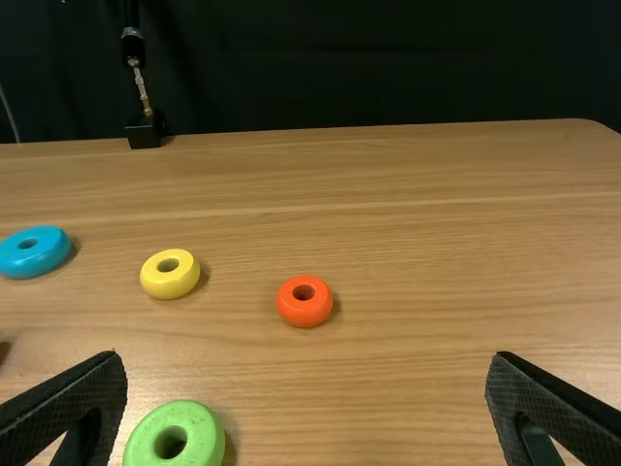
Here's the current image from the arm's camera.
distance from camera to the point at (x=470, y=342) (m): 0.269
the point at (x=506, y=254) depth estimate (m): 0.343
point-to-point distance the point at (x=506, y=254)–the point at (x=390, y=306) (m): 0.130
